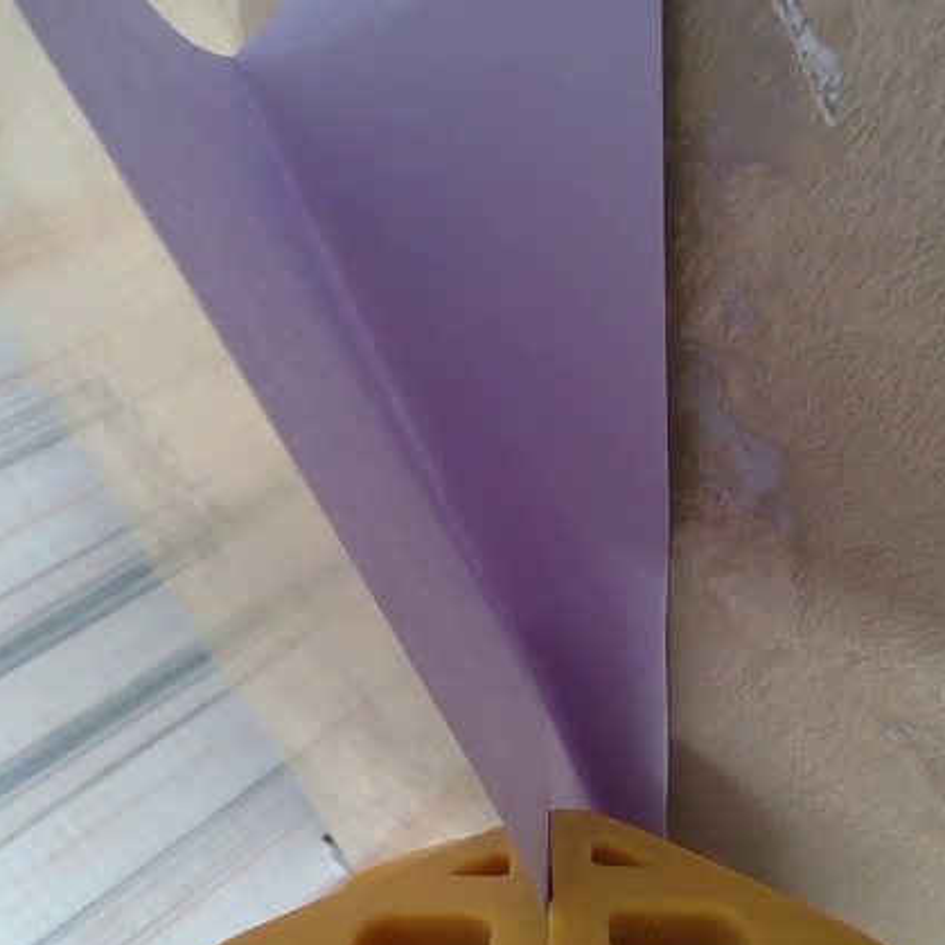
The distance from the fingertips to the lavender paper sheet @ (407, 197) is 8 centimeters.
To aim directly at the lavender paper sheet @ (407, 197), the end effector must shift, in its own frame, up.
